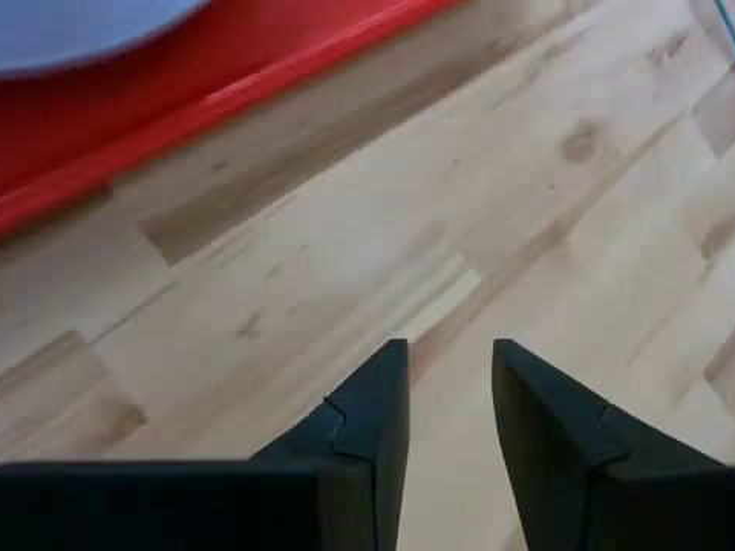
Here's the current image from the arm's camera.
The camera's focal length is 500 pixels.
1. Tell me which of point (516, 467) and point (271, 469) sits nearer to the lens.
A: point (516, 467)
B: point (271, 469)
B
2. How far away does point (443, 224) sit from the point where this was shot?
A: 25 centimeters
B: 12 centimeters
A
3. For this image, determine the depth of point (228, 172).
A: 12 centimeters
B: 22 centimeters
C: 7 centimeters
B
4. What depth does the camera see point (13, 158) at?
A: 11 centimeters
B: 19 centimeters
B
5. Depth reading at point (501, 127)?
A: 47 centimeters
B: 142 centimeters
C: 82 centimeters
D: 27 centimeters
D
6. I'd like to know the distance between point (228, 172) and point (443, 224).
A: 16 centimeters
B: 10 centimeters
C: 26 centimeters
B
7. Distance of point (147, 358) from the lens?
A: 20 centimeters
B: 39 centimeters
A
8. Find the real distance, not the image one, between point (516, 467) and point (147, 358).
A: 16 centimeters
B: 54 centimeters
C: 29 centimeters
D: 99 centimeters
A
